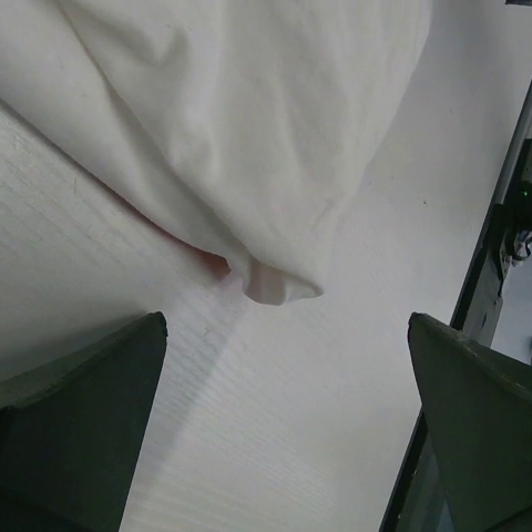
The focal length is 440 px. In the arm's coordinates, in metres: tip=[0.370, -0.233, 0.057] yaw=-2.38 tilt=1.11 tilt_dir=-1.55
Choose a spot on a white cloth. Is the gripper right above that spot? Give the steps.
White cloth: pixel (234, 116)
Where the gripper would land: (212, 308)
Gap right in the picture ≈ -0.011 m (measured in the arm's xy plane; from this camera angle, the point appears right of the landing spot)
Gap up in the picture ≈ 0.068 m
Picture right, in the arm's axes = (cos(yaw), sin(yaw)) = (cos(-2.38), sin(-2.38)) = (-0.724, -0.690)
Picture up, in the arm's axes = (-sin(yaw), cos(yaw)) = (0.690, -0.724)
Move = gap right * picture right + gap up * picture up = -0.011 * (-0.724, -0.690) + 0.068 * (0.690, -0.724) = (0.055, -0.042) m
Target = tip + move = (0.370, -0.233) + (0.055, -0.042) = (0.425, -0.275) m
Length of the move = sqrt(0.055^2 + (-0.042)^2) = 0.069 m
Lined up (within 0.02 m)? 0.069 >= 0.02, so no
